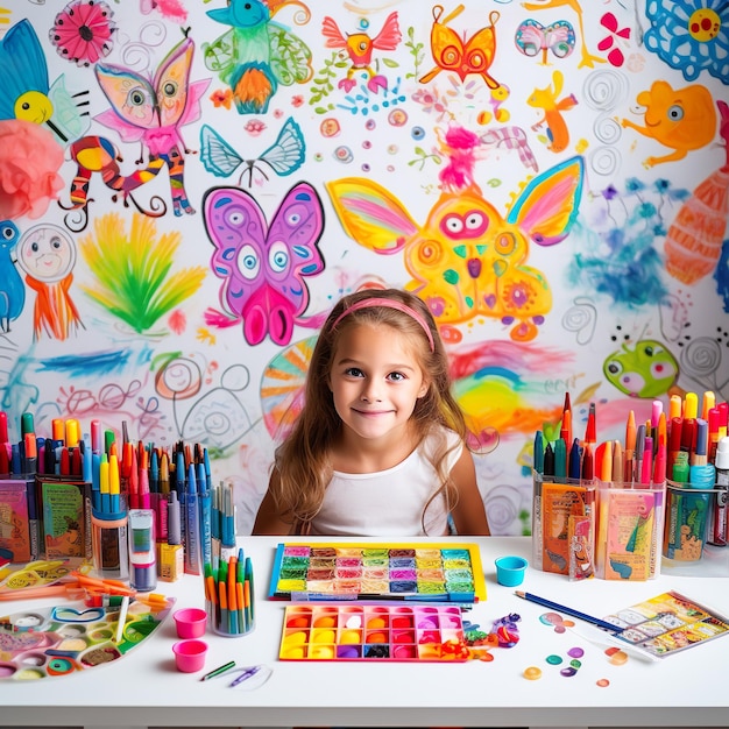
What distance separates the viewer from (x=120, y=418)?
8.73 feet

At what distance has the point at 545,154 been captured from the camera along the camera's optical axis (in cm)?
254

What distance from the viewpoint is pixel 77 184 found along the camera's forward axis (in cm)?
255

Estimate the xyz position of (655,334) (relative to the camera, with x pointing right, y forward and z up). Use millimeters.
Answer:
(848, 2631, 87)

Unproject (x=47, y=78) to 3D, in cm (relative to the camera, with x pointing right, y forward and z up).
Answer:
(-88, 251, 79)

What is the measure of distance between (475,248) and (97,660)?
1.75 m

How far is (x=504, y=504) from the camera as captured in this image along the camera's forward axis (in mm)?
2729

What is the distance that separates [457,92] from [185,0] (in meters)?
0.78

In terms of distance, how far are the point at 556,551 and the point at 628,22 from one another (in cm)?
171

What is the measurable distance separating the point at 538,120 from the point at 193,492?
1.64m

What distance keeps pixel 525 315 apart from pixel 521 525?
0.65m

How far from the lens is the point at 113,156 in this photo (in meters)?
2.54

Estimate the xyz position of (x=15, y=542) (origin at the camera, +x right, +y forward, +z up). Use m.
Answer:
(-0.54, 1.40, -0.28)

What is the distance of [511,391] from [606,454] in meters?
1.33

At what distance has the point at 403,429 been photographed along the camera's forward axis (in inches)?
69.5

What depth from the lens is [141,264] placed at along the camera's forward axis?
2.57m

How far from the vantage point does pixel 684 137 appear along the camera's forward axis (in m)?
2.54

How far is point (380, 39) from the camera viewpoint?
2482mm

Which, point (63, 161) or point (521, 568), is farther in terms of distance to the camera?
point (63, 161)

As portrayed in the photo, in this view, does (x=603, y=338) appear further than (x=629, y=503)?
Yes

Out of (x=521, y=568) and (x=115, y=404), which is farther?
(x=115, y=404)
